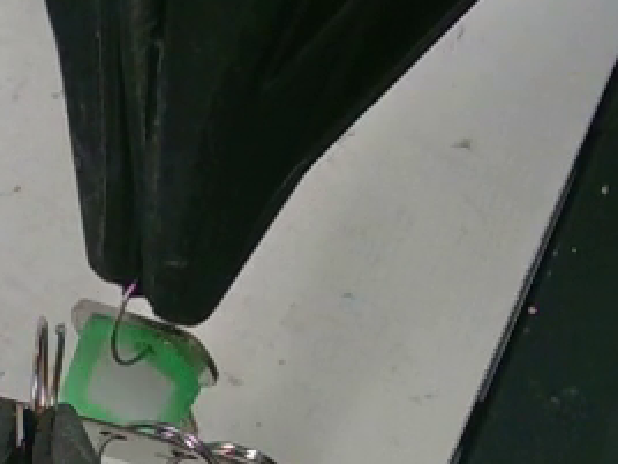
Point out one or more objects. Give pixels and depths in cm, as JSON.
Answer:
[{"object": "green-headed key", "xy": [130, 375], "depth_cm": 15.2}]

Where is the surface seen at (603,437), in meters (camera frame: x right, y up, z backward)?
(0.093, -0.067, -0.351)

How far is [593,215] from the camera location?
0.390 m

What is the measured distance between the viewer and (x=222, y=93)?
0.113 metres

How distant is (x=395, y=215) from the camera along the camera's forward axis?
37.5 cm

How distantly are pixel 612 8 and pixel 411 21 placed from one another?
1.044 feet

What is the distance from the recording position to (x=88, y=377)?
0.150 meters

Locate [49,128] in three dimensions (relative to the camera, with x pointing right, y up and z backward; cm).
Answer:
(-9.6, 3.9, -36.4)

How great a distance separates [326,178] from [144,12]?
0.873 ft

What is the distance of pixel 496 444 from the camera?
0.343m

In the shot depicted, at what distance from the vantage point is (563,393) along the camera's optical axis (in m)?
0.356

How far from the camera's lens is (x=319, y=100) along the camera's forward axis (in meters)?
0.135

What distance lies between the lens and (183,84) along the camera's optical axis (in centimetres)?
11.4

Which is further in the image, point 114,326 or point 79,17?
point 114,326

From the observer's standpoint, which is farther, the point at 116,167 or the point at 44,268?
the point at 44,268

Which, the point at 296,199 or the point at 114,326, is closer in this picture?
the point at 114,326

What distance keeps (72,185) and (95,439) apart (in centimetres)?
22.0

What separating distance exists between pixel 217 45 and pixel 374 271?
0.847 ft
